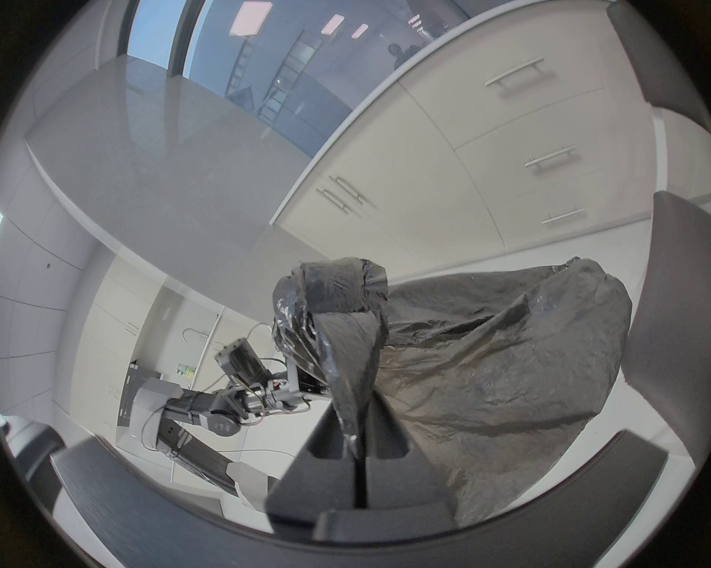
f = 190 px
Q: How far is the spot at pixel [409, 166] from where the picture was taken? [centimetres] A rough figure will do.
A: Around 47 cm.
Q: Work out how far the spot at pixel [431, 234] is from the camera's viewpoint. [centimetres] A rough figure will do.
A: Around 68 cm.
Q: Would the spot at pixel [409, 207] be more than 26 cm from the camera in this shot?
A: Yes.
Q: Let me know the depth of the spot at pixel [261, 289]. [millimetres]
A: Around 799 mm.
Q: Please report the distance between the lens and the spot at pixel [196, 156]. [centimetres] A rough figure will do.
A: Around 65 cm.
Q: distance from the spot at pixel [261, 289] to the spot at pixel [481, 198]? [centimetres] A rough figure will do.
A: Around 90 cm.
